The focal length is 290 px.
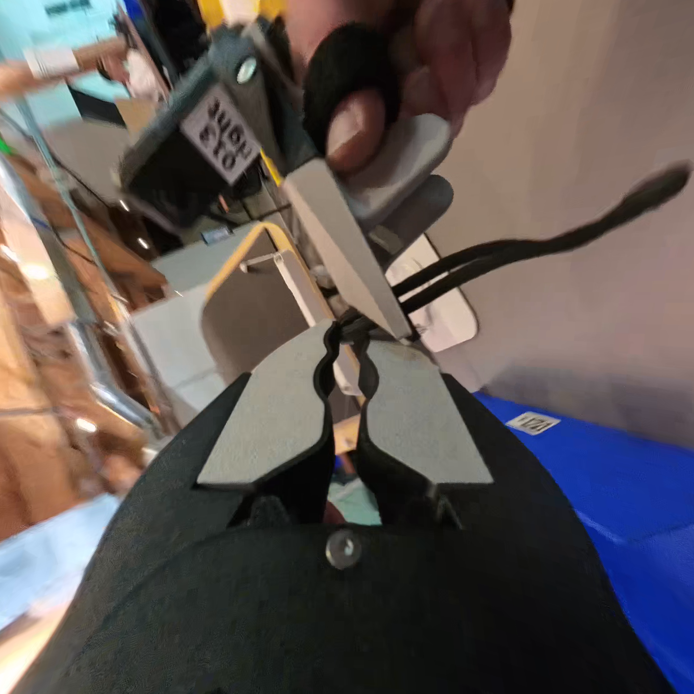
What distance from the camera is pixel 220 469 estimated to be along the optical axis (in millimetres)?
65

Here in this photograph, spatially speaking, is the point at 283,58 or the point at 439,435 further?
the point at 283,58

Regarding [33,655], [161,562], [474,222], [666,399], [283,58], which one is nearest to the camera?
[161,562]

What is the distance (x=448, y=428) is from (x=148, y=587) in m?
0.07

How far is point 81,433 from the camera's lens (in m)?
2.78

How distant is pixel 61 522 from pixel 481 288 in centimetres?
263.5

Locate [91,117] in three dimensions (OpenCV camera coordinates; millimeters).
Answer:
(-1627, -1464, 1856)

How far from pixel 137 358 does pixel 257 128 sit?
204.40 inches

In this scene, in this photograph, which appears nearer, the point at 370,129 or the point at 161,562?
the point at 161,562

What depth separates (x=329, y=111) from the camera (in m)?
0.10

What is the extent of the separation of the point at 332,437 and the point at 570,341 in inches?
10.45

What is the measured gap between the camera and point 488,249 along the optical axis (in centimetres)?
10.1

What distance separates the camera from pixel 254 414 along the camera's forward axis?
7.9 centimetres

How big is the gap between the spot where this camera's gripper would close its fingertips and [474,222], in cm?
22.3

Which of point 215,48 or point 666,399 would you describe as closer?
point 215,48

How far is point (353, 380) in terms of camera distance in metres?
0.36

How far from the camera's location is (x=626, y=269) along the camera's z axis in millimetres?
191

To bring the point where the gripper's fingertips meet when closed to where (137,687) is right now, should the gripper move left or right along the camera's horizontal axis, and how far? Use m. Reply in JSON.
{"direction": "left", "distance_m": 0.026}

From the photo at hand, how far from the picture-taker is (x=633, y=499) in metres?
0.18

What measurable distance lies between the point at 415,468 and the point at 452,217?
313mm

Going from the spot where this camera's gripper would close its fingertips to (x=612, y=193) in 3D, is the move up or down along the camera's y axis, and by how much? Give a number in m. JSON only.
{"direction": "up", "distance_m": 0.083}

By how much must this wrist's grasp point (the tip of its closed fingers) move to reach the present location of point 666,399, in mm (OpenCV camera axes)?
(226, 48, 63)

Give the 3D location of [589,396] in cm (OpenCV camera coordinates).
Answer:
(21.8, 4.4, 26.2)

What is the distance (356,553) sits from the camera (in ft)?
0.16

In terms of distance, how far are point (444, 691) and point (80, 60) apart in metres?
5.04

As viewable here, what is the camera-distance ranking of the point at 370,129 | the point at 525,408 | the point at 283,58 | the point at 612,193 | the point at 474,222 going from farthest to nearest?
the point at 525,408 > the point at 474,222 > the point at 612,193 > the point at 283,58 > the point at 370,129

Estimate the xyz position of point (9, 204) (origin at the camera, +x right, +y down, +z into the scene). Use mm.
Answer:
(-3466, -1465, 2991)
